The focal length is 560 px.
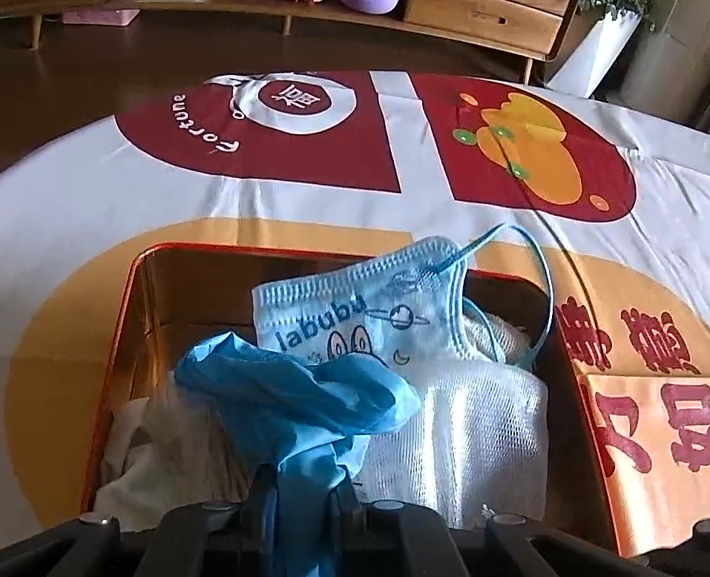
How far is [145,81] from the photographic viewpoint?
1.334 metres

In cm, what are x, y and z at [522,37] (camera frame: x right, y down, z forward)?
(53.2, -78.8, 155.9)

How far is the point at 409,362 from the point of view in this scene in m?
0.205

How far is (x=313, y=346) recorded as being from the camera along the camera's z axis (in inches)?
8.41

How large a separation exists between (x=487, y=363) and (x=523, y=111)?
0.389 m

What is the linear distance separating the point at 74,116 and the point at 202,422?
51.14 inches

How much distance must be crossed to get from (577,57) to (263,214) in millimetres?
1702

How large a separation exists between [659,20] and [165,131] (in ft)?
6.201

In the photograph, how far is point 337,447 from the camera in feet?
0.456

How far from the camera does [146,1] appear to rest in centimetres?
137.6

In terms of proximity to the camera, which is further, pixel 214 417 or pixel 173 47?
pixel 173 47

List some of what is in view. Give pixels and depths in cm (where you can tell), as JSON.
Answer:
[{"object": "open red tin box", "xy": [129, 327], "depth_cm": 19.9}, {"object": "clear packet", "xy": [455, 438]}, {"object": "crumpled blue glove", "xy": [307, 394], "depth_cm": 14.0}]

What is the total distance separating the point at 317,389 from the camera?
139 mm

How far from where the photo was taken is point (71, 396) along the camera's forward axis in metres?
0.225

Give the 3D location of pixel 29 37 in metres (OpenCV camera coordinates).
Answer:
(-0.982, -0.819, 1.393)

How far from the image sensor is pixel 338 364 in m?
0.145

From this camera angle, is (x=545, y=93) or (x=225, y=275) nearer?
(x=225, y=275)

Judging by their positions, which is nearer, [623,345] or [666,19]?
[623,345]
